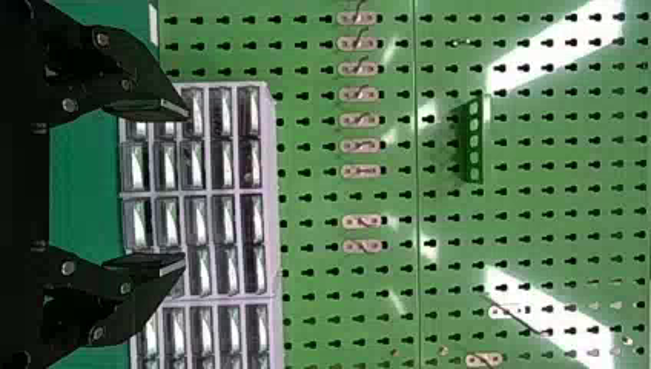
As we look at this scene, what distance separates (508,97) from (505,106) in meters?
0.023

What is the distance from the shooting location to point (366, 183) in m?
0.761

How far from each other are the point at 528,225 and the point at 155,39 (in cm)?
95.6

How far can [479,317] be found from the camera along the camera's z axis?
782 mm

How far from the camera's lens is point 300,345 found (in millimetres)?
770

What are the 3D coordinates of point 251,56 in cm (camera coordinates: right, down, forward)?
(-17.3, -29.9, 75.1)

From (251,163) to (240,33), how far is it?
36.1cm

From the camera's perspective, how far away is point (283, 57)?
753 mm

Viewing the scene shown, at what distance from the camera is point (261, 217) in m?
0.572

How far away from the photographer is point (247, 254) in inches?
22.91

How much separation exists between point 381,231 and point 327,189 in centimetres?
15.7

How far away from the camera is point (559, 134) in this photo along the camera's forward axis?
0.773 m

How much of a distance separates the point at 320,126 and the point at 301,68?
14.5cm

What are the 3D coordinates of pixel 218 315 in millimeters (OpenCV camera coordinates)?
(-189, 223, 574)

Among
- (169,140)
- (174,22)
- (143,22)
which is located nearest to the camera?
(169,140)

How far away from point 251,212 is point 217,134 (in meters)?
0.149

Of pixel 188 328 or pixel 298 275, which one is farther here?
pixel 298 275

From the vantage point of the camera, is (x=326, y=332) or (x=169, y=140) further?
(x=326, y=332)

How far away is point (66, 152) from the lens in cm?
43.7

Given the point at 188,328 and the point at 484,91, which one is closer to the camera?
the point at 188,328

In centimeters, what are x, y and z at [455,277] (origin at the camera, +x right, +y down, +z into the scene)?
(30.1, 21.1, 77.7)

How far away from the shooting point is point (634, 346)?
2.628 ft

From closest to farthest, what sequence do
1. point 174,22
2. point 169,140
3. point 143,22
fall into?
point 169,140 < point 143,22 < point 174,22
